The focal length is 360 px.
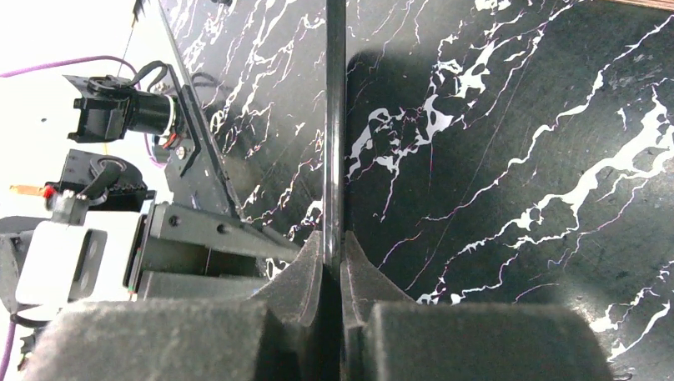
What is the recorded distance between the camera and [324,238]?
0.379ft

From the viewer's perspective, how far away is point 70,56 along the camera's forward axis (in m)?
0.723

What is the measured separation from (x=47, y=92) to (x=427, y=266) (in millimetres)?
459

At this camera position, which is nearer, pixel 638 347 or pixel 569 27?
pixel 638 347

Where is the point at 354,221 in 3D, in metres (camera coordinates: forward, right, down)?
(0.307, 0.015, 0.026)

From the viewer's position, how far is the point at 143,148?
26.13 inches

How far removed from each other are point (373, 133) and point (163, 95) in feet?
1.270

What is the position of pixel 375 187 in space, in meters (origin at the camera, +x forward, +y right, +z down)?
(0.293, 0.031, -0.003)

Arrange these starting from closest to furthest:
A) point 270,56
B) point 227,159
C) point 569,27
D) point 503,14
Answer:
point 569,27 → point 503,14 → point 270,56 → point 227,159

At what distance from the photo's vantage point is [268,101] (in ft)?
1.310

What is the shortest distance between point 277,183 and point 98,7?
59.1 cm

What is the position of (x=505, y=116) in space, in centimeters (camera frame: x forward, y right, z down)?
(22.5, 10.5, -4.6)

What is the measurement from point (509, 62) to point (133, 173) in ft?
1.074

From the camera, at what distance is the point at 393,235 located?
0.279m

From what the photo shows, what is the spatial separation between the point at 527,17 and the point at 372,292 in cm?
21.5

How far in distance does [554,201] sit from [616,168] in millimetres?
33

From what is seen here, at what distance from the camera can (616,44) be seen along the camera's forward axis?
0.615 ft

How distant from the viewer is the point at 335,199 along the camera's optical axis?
111 mm

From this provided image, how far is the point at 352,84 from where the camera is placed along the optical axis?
1.031 feet

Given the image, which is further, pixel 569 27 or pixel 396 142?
pixel 396 142

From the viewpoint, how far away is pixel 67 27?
0.681 metres

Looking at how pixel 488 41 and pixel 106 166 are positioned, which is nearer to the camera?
pixel 488 41

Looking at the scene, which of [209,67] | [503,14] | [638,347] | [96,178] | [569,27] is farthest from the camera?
[209,67]
